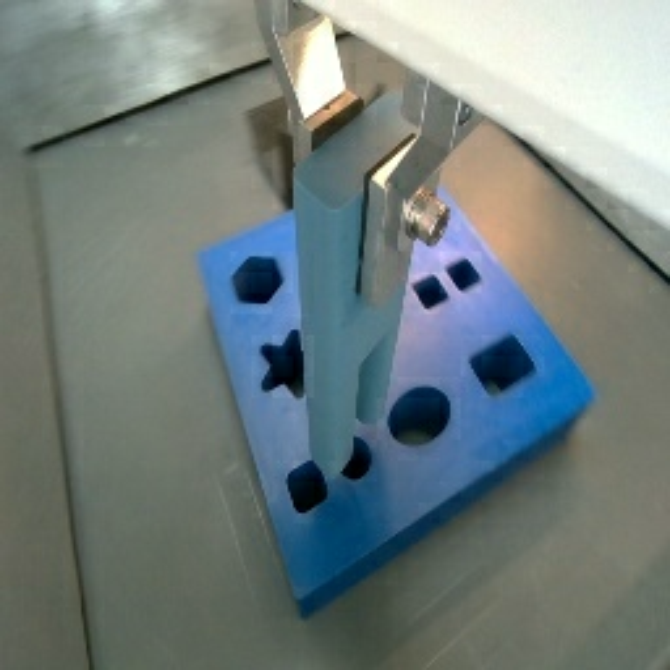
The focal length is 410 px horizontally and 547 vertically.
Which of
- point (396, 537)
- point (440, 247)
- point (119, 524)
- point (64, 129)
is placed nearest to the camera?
point (396, 537)

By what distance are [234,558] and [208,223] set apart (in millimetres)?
268

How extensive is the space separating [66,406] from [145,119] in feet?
1.063

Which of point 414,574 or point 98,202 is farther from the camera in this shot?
point 98,202

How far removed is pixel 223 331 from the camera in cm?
31.5

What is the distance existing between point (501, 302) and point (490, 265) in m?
0.030

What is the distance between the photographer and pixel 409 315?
31.7 cm

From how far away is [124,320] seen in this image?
0.384 meters

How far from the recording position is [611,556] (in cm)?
28.3

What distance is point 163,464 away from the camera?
1.048 ft

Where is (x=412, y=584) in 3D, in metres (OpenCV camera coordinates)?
(0.058, 0.126, 0.277)

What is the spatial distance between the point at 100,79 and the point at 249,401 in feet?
1.427

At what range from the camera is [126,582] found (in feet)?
0.922

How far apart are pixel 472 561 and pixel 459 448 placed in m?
0.065

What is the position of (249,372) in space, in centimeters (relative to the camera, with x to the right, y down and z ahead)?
(-5.6, 1.9, 29.7)

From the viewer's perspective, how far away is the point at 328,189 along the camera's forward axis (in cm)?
12.1

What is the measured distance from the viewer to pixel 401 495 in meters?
0.255

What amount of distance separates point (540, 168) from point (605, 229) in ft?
0.291

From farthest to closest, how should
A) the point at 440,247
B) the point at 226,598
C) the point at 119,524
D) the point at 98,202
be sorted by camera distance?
the point at 98,202, the point at 440,247, the point at 119,524, the point at 226,598

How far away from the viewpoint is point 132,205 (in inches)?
18.06

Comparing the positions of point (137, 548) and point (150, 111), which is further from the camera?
point (150, 111)

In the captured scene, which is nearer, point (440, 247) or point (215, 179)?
point (440, 247)

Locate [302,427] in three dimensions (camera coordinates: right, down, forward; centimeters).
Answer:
(-1.7, 4.6, 27.7)
